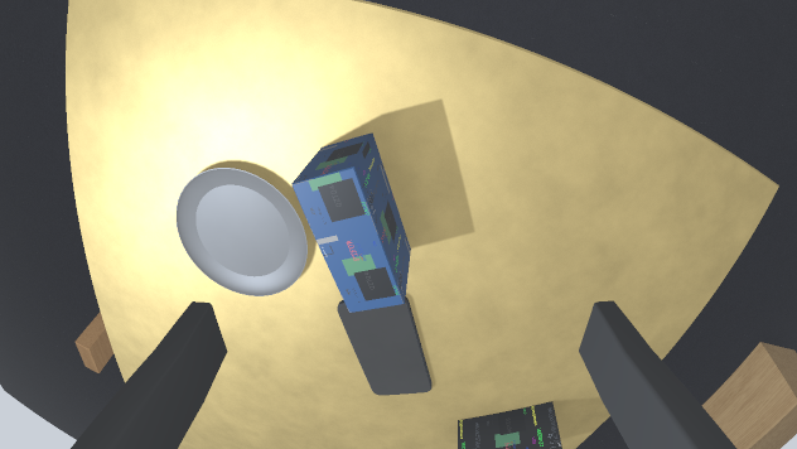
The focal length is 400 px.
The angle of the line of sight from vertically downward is 29°.
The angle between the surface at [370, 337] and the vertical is 90°.
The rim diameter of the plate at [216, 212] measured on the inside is 15 centimetres.
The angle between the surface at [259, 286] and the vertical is 69°.
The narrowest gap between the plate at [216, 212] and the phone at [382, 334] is 5 centimetres.
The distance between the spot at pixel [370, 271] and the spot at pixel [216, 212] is 19 centimetres.
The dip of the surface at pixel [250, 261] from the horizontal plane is 0°.
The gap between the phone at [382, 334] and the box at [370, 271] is 5 centimetres.
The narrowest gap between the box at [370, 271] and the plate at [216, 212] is 4 centimetres.
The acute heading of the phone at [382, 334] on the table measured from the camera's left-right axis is 77°.
